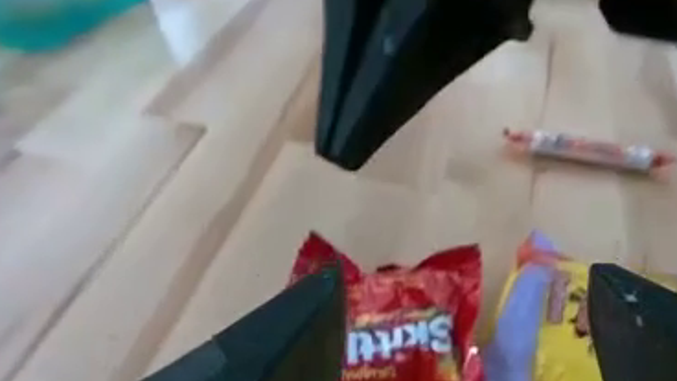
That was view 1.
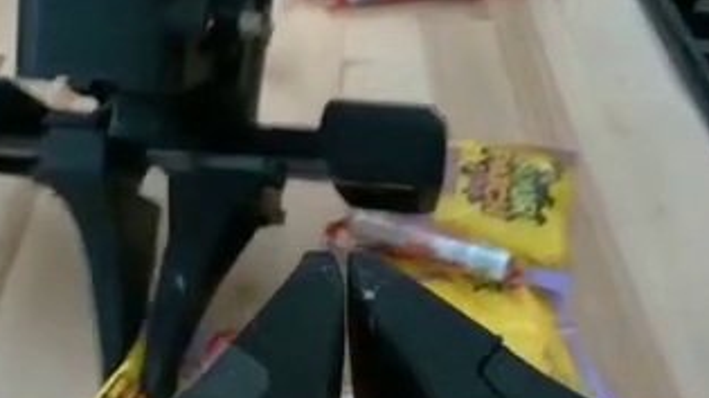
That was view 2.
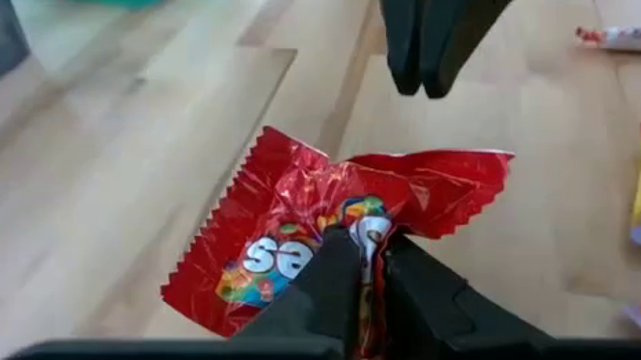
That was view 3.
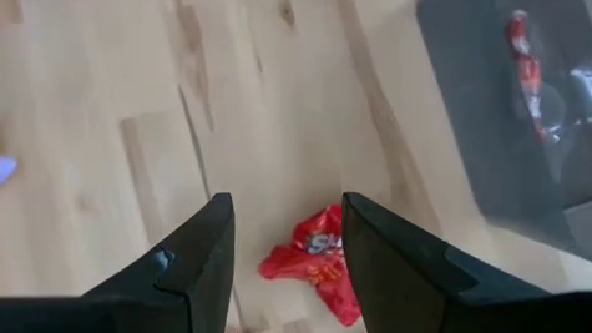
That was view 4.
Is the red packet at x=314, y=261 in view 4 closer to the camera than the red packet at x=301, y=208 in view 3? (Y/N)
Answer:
N
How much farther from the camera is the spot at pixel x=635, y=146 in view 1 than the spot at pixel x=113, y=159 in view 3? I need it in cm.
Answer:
10.5 cm
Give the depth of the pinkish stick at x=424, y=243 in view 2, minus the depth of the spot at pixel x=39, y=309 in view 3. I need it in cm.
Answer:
13.4 cm
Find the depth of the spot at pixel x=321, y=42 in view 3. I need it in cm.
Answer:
27.4 cm
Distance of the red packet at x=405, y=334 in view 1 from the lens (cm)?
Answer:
20.8 cm
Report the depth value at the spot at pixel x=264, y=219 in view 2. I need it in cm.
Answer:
24.7 cm
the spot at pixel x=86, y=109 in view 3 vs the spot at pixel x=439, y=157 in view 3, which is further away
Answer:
the spot at pixel x=86, y=109 in view 3
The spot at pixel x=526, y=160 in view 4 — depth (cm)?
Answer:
22.2 cm
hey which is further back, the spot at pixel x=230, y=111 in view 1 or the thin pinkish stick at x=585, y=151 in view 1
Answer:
the spot at pixel x=230, y=111 in view 1
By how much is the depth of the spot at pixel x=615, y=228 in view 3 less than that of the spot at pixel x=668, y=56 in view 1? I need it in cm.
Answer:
22.6 cm
